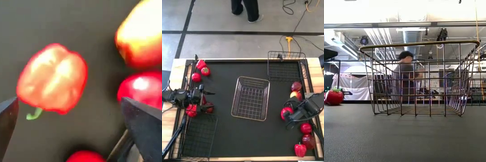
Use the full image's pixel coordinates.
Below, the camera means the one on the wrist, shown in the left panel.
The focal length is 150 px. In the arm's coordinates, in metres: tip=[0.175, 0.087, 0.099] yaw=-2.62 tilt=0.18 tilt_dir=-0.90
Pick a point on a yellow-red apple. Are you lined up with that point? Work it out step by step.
Yellow-red apple: at (161, 31)
Where the gripper would land: (71, 91)
Gap right in the picture ≈ 0.101 m
Gap up in the picture ≈ 0.065 m
Picture right, in the arm's axes = (cos(yaw), sin(yaw)) = (cos(-2.62), sin(-2.62)) = (-0.867, -0.498)
Picture up, in the arm's axes = (-sin(yaw), cos(yaw)) = (0.498, -0.867)
Move = gap right × picture right + gap up × picture up = 0.101 × (-0.867, -0.498) + 0.065 × (0.498, -0.867) = (-0.055, -0.107) m
Target = tip + move = (0.175, 0.087) + (-0.055, -0.107) = (0.120, -0.020) m
Length of the move = √((-0.055)² + (-0.107)²) = 0.120 m
Lined up (within 0.02 m)? 0.120 ≥ 0.02, so no
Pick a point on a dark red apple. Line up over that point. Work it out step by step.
Dark red apple: at (147, 90)
Where the gripper would land: (71, 91)
Gap right in the picture ≈ 0.101 m
Gap up in the picture ≈ -0.007 m
Picture right, in the arm's axes = (cos(yaw), sin(yaw)) = (cos(-2.62), sin(-2.62)) = (-0.867, -0.498)
Picture up, in the arm's axes = (-sin(yaw), cos(yaw)) = (0.498, -0.867)
Move = gap right × picture right + gap up × picture up = 0.101 × (-0.867, -0.498) + (-0.007) × (0.498, -0.867) = (-0.091, -0.044) m
Target = tip + move = (0.175, 0.087) + (-0.091, -0.044) = (0.084, 0.043) m
Length of the move = √((-0.091)² + (-0.044)²) = 0.101 m
Lined up to begin with (within 0.02 m)? 0.101 ≥ 0.02, so no
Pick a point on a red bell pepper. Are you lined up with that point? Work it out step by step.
Red bell pepper: at (52, 83)
Where the gripper would land: (71, 91)
Gap right in the picture ≈ -0.019 m
Gap up in the picture ≈ 0.009 m
Picture right, in the arm's axes = (cos(yaw), sin(yaw)) = (cos(-2.62), sin(-2.62)) = (-0.867, -0.498)
Picture up, in the arm's axes = (-sin(yaw), cos(yaw)) = (0.498, -0.867)
Move = gap right × picture right + gap up × picture up = -0.019 × (-0.867, -0.498) + 0.009 × (0.498, -0.867) = (0.021, 0.002) m
Target = tip + move = (0.175, 0.087) + (0.021, 0.002) = (0.196, 0.089) m
Length of the move = √(0.021² + 0.002²) = 0.021 m
Lined up (within 0.02 m)? 0.021 ≥ 0.02, so no
